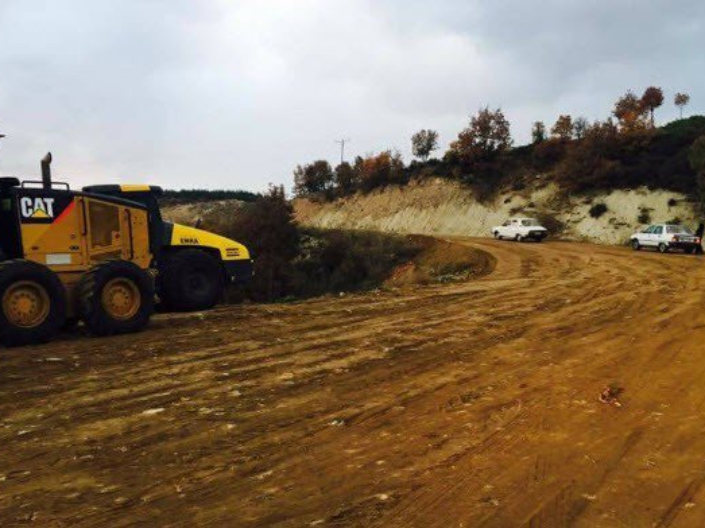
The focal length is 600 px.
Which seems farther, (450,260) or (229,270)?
(450,260)

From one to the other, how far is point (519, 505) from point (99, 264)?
8511 mm

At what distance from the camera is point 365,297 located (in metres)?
15.7

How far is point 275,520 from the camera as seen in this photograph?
3.97m

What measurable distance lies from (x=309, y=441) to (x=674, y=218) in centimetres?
4095

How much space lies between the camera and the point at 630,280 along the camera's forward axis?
60.0 ft

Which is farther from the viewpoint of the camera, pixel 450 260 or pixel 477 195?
pixel 477 195

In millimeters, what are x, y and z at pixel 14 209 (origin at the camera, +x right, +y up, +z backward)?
(-5579, 901, -10061)

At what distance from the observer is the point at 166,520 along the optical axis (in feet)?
13.0

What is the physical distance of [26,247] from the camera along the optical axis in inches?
398

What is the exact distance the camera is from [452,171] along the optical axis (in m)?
60.5

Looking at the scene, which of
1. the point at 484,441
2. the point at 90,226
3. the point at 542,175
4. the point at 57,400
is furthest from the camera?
the point at 542,175

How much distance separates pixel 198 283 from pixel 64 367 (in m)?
5.50

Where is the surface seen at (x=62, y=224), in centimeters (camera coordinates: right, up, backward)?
(-499, 68, -1048)

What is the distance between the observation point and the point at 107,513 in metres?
4.07

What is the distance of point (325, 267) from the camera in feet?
122

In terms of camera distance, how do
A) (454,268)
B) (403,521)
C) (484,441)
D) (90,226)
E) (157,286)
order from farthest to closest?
1. (454,268)
2. (157,286)
3. (90,226)
4. (484,441)
5. (403,521)

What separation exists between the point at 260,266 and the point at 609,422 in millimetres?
27653

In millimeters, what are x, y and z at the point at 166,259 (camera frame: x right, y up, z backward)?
(-3967, 101, -12951)

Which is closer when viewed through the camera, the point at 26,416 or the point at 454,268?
the point at 26,416

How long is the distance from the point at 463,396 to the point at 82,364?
5142 millimetres

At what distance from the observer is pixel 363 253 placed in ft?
121

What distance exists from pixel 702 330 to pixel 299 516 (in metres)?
8.86
